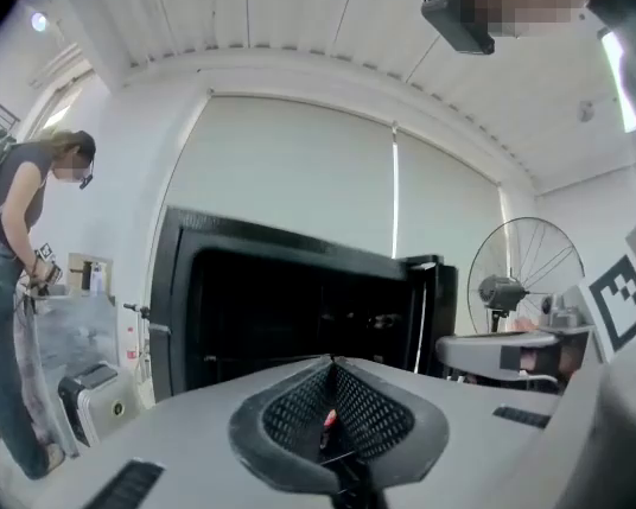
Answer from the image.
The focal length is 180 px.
(1) How far back from the lens is the spot at pixel <368, 193>? Reply in plain English.
Solution: It's about 1.35 m away.
(2) Length of the straight line joining the spot at pixel <406, 317> and the spot at pixel <368, 193>? Reply in plain English.
Solution: My estimate is 1.25 m.
(3) How far does the spot at pixel <339, 110> lie from the point of view of this shot? Reply in plain English.
Solution: Roughly 1.44 m.
(4) Please report the distance between the lens and the spot at pixel <370, 140>. Reply in plain English.
Solution: 1.44 m, roughly.
(5) which of the spot at pixel <406, 317> and the spot at pixel <330, 220> does the camera see from farther away
Reply in plain English.
Solution: The spot at pixel <330, 220>, it's more distant.
(6) What depth would a depth sensor at the camera report for the spot at pixel <457, 253>? Reply in plain English.
Solution: Looks like 1.45 m.
